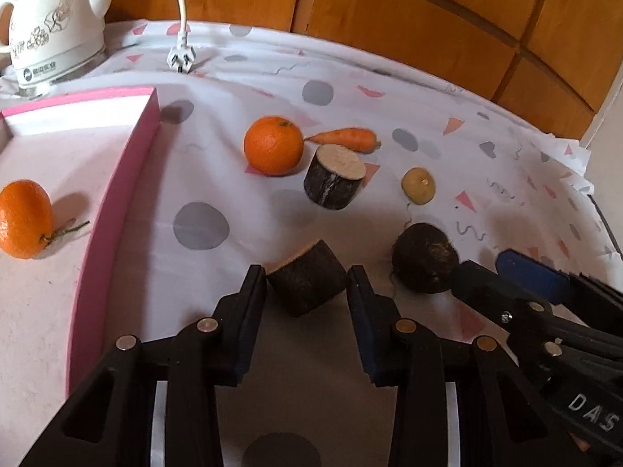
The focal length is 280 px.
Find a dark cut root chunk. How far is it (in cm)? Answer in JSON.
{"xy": [309, 282], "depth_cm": 10.6}
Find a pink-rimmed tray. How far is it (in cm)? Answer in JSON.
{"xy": [127, 174], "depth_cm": 12.8}
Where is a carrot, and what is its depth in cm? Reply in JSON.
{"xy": [345, 138], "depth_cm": 21.8}
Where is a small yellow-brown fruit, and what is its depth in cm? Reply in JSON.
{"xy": [417, 185], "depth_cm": 19.3}
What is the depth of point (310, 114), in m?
0.249
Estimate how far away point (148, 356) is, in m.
0.064
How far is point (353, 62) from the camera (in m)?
0.370
